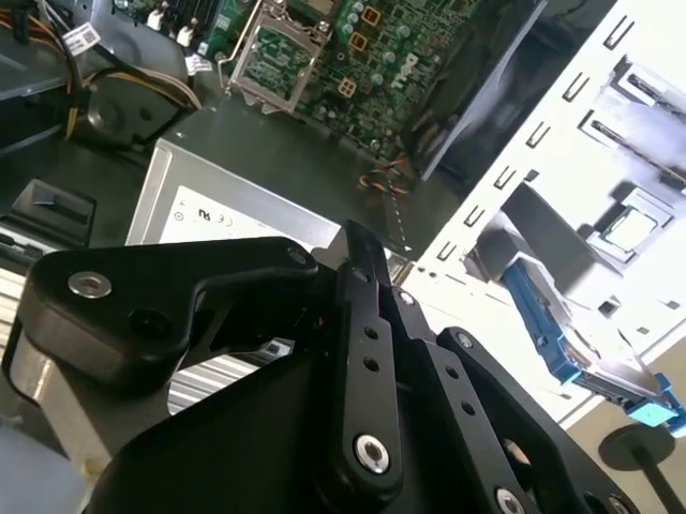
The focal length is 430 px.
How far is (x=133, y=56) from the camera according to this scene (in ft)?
1.046

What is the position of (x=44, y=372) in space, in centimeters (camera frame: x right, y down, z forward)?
(-4.9, 1.9, 6.9)

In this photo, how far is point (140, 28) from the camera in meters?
0.309

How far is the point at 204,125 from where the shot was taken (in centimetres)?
23.5

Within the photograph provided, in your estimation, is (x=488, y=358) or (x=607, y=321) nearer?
(x=488, y=358)

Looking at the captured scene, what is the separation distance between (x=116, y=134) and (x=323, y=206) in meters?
0.226

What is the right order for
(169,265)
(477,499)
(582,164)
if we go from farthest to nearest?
(582,164) > (169,265) > (477,499)

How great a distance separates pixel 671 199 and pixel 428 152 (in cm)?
29.1

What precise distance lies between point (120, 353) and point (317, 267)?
6.5cm

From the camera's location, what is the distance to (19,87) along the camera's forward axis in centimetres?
24.4

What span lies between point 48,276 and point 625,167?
41.4 cm

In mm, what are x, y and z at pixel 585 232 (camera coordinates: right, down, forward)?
(223, -21, 385)

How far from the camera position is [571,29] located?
17.9cm

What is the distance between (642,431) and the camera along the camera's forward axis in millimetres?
1797

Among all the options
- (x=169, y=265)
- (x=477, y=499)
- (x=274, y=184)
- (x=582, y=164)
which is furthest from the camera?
(x=582, y=164)

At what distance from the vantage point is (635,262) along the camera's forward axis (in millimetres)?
400

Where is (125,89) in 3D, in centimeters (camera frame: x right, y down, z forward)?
(-17.0, -13.1, 33.0)

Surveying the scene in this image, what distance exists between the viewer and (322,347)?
0.095 m

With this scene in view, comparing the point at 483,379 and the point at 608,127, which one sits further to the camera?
the point at 608,127

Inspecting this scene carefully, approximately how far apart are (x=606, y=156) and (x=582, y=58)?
224mm

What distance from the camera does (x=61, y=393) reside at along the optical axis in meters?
0.066

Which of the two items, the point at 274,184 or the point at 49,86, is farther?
the point at 49,86
